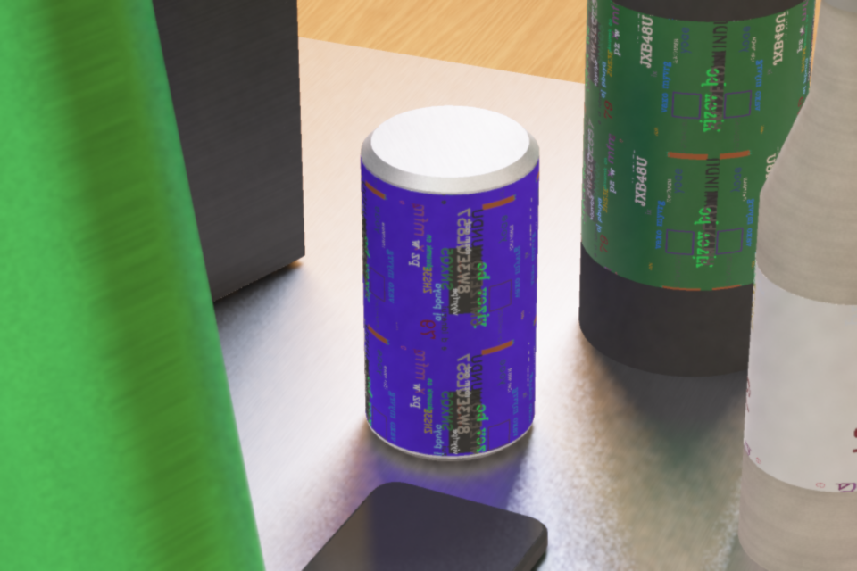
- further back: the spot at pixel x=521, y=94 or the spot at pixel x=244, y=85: The spot at pixel x=521, y=94.
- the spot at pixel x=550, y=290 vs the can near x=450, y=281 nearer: The can near x=450, y=281.
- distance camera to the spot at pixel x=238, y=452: 48 cm.
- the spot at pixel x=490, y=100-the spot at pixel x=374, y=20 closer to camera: The spot at pixel x=490, y=100.
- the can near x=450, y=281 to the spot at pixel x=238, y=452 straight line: 49 cm.
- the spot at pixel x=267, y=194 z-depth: 111 cm.
